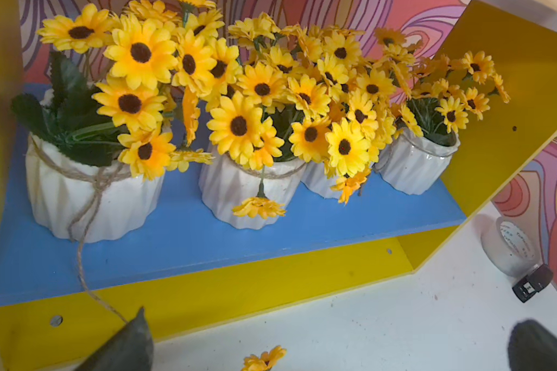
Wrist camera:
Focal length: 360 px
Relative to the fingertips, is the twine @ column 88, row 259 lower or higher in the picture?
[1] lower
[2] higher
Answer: 2
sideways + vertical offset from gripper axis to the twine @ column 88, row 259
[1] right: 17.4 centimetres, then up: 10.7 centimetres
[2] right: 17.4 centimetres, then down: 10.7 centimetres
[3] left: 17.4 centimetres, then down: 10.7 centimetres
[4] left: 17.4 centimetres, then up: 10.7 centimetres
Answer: 3
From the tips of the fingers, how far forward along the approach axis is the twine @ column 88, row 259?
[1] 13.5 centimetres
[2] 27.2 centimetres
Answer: 1
